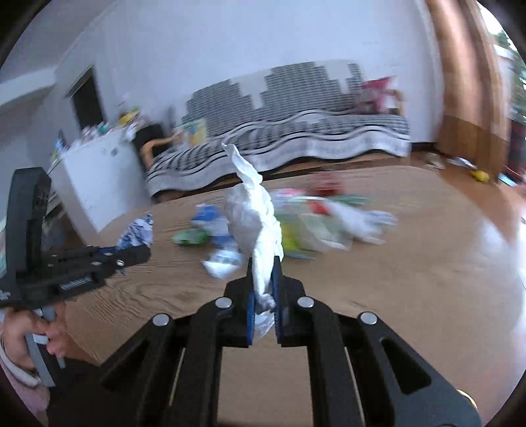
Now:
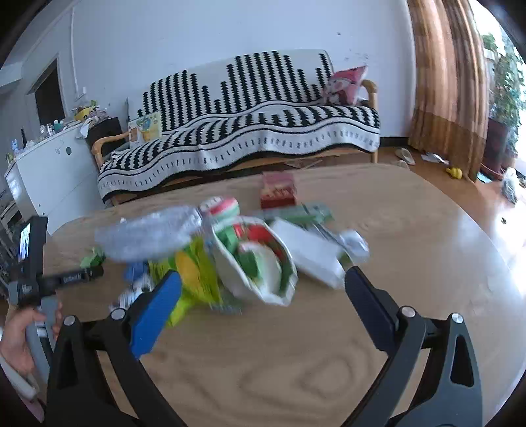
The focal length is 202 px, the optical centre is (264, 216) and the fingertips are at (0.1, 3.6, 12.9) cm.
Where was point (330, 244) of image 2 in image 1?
[370, 215]
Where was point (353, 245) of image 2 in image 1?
[385, 218]
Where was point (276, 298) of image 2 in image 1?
[339, 245]
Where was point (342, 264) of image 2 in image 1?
[379, 227]
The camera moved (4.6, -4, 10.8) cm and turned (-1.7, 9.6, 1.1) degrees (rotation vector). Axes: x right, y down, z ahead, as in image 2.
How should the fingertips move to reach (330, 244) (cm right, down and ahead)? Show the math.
Match in image 1: (370, 215)
Lens distortion: significant, but it mostly cancels in the depth
With the camera's turn undone = (370, 215) rotated by (1.7, -9.6, -1.1) degrees = (330, 208)
Disparity in y = 208 - 244 = -36 px
Pixels from centre = 208 - 216 = -8 px
Depth = (focal length × move down - pixels from centre × move ahead) / disparity = (202 × (-4) - (-8) × 10.8) / (-36) = (-808 - (-86.4)) / (-36) = -721.6 / (-36) = 20.0 cm
Right of the camera ≈ 6.9 cm
Down from the camera ≈ 2.9 cm
Offset = (right, down, depth) - fingertips = (6.9, 2.9, 20.0) - (0.1, 3.6, 12.9) = (6.8, -0.7, 7.1) cm
Between the fingers? no
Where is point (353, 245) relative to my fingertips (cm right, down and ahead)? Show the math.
Match in image 1: (385, 218)
Lens distortion: significant, but it mostly cancels in the depth
With the camera's turn undone = (385, 218) rotated by (1.7, -9.6, -1.1) degrees = (343, 210)
Disparity in y = 210 - 245 = -35 px
Pixels from centre = 210 - 216 = -6 px
Depth = (focal length × move down - pixels from centre × move ahead) / disparity = (202 × (-4) - (-6) × 10.8) / (-35) = (-808 - (-64.8)) / (-35) = -743.2 / (-35) = 21.2 cm
Right of the camera ≈ 10.2 cm
Down from the camera ≈ 3.3 cm
Offset = (right, down, depth) - fingertips = (10.2, 3.3, 21.2) - (0.1, 3.6, 12.9) = (10.1, -0.3, 8.3) cm
Between the fingers? no
